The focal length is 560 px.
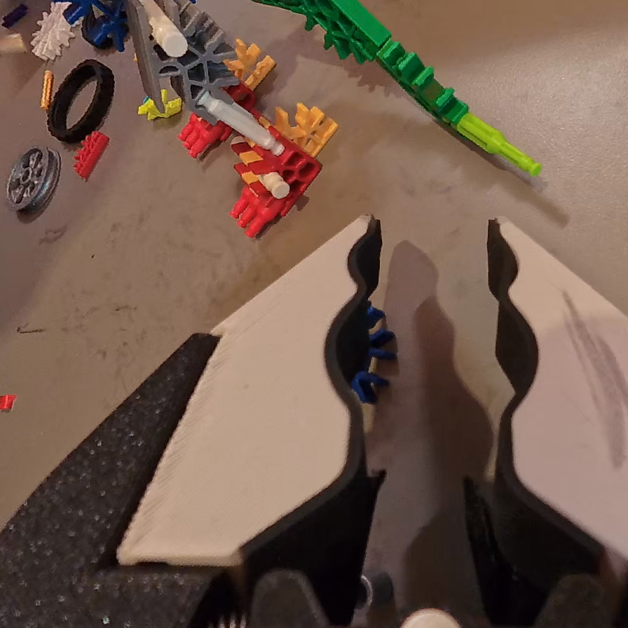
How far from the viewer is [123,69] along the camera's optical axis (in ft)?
1.00

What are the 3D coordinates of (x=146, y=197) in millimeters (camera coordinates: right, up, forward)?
(-68, 53, 267)

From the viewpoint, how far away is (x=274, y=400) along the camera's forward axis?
0.282ft

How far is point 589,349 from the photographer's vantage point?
8.5cm

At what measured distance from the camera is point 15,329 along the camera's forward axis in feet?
1.01

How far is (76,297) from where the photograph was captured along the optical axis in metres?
0.28

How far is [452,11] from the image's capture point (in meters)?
0.18

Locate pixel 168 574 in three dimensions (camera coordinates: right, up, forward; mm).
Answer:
(-14, -28, 67)

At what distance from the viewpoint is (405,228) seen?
172 millimetres

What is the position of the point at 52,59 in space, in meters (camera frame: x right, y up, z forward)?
(-0.143, 0.149, 0.359)

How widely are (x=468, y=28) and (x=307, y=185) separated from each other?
2.98 inches

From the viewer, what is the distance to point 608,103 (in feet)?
0.45

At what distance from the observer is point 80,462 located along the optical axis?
0.08m

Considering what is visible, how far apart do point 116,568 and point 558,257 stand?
11.7 centimetres
